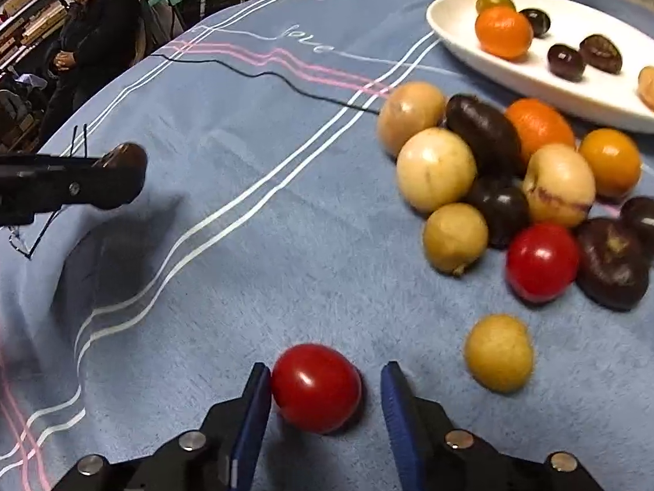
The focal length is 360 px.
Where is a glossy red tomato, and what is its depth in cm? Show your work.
Location: (316, 388)
Edge pixels: (318, 343), (318, 434)
Size in the image = 434 - 343 = 91 px
Real size ≈ 3.1 cm
Distance = focal length * real size / size in the image = 360 * 3.1 / 91 = 12.3 cm
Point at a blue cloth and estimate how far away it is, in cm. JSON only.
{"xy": [228, 275], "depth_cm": 17.0}
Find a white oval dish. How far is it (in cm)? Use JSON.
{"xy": [455, 27], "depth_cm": 24.3}
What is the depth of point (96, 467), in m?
0.061
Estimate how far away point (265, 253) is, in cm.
17.4
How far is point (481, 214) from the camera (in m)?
0.140
